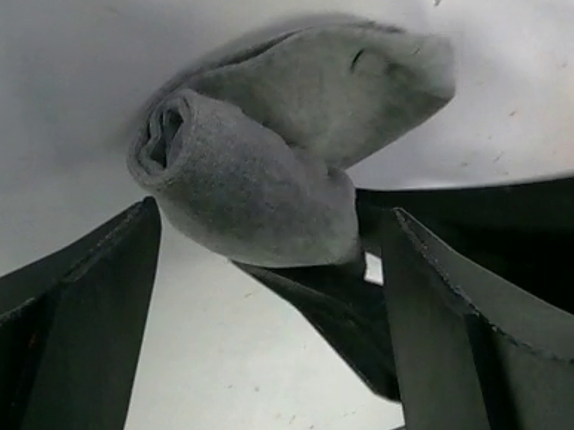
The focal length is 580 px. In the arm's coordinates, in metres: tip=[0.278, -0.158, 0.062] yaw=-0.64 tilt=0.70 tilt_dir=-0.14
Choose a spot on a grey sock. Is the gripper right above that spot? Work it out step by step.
Grey sock: pixel (246, 141)
Where the gripper would land: (240, 190)
Error right in the picture ≈ 0.007 m
Error up in the picture ≈ 0.010 m
Picture right, in the arm's axes = (cos(yaw), sin(yaw)) = (cos(-0.64), sin(-0.64)) = (0.802, -0.597)
Picture up, in the arm's axes = (-sin(yaw), cos(yaw)) = (0.597, 0.802)
Move = error right × picture right + error up × picture up = 0.007 × (0.802, -0.597) + 0.010 × (0.597, 0.802) = (0.012, 0.004) m
Target = tip + move = (0.278, -0.158) + (0.012, 0.004) = (0.290, -0.154) m
Distance to move = √(0.012² + 0.004²) = 0.013 m
Lined up (within 0.02 m)? 0.013 < 0.02, so yes
